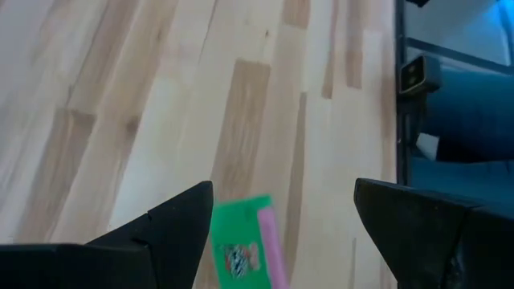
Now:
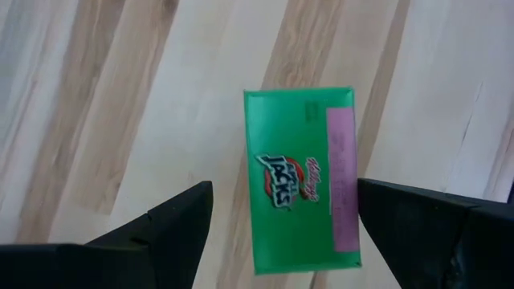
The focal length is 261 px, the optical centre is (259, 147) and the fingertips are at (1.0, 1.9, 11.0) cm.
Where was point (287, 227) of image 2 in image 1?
out of view
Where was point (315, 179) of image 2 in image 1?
[256, 255]
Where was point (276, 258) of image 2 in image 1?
out of view
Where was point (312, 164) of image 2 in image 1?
[253, 247]
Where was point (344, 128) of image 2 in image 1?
[269, 220]
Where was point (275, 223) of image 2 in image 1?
out of view
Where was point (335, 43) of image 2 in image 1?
[260, 148]
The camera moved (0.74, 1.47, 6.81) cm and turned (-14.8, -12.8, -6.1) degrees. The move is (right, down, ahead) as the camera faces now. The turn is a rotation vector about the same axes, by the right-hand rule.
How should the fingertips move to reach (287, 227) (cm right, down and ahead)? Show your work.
In image 1: out of view, so can't triangulate
Depth by eye ≈ 9.6 cm
Right of the camera = (x − centre x) × depth ÷ focal length = (287 − 259) × 9.6 ÷ 261 = 1.0 cm
Down from the camera = (y − centre y) × depth ÷ focal length = (227 − 147) × 9.6 ÷ 261 = 2.9 cm
From the fingertips = (right, down, depth) − fingertips = (1.0, 2.9, 9.6) − (1.0, 1.9, 11.0) = (0.0, 1.0, -1.4) cm
Between the fingers? yes
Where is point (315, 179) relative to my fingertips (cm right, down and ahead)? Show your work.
In image 1: (256, 255)
Lens distortion: small
With the camera's turn undone = (256, 255) rotated by (14.8, 12.8, 6.1) degrees = (306, 185)
Disparity in x = 306 − 315 = -9 px, too small to triangulate
Depth by eye ≈ 9.6 cm
Right of the camera = (x − centre x) × depth ÷ focal length = (315 − 259) × 9.6 ÷ 261 = 2.1 cm
Down from the camera = (y − centre y) × depth ÷ focal length = (179 − 147) × 9.6 ÷ 261 = 1.2 cm
From the fingertips = (right, down, depth) − fingertips = (2.1, 1.2, 9.6) − (1.0, 1.9, 11.0) = (1.1, -0.7, -1.4) cm
Between the fingers? maybe
